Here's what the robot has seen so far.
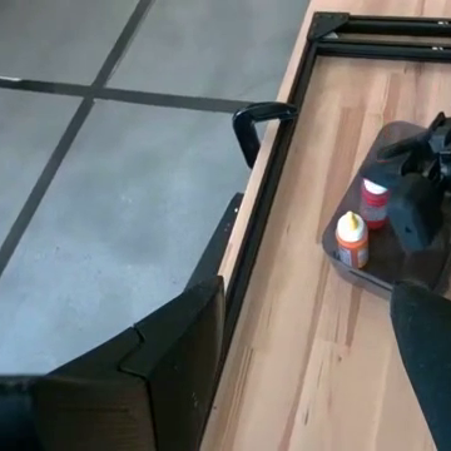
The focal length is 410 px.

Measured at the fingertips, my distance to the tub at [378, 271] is 15.2 inches.
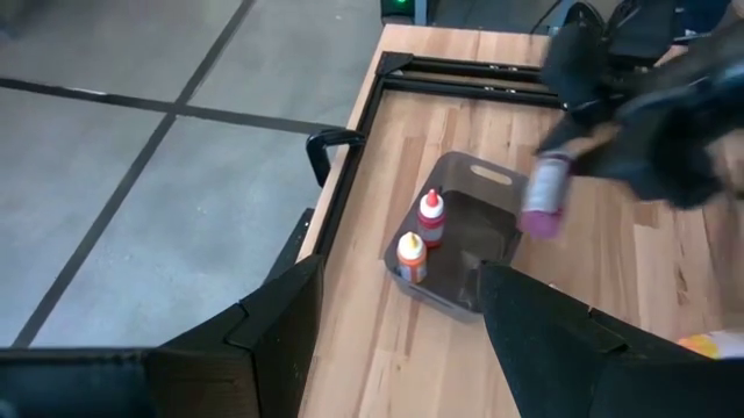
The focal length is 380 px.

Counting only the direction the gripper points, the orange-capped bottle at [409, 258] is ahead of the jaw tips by 12.2 inches.
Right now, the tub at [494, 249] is 17.7 inches from the gripper tips.
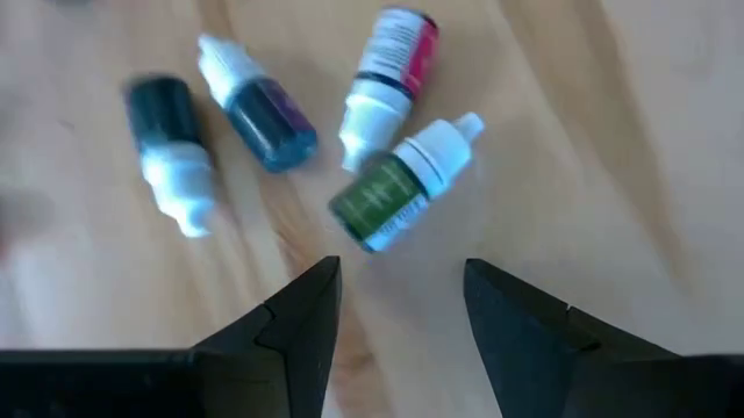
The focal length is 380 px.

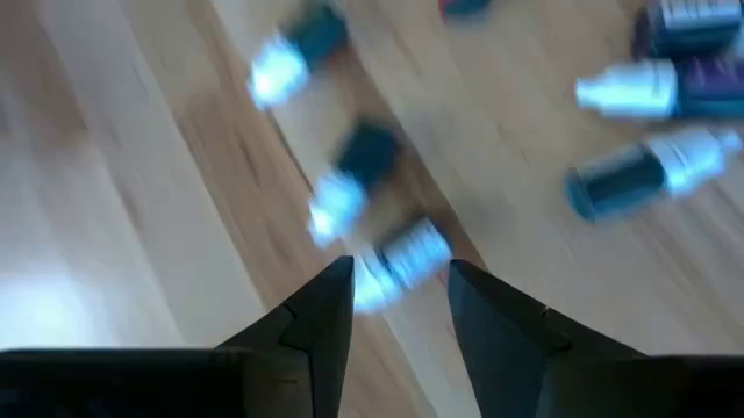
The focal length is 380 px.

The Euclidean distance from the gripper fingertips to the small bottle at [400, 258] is 0.8 inches.
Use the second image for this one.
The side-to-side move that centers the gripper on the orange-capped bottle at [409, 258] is 1.2 inches to the right.
